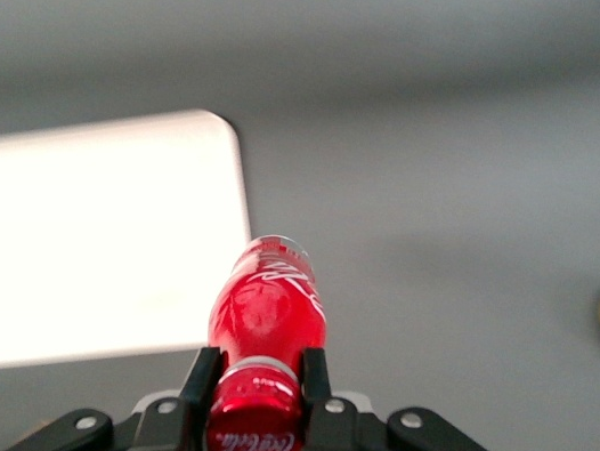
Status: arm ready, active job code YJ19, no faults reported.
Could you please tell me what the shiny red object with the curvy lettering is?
It is a Coca-Cola bottle.
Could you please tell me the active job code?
Job code YJ19
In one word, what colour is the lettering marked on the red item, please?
White
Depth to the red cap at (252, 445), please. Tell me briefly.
It's roughly 11 cm from the lens.
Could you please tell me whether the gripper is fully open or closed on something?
The gripper is closed around an object.
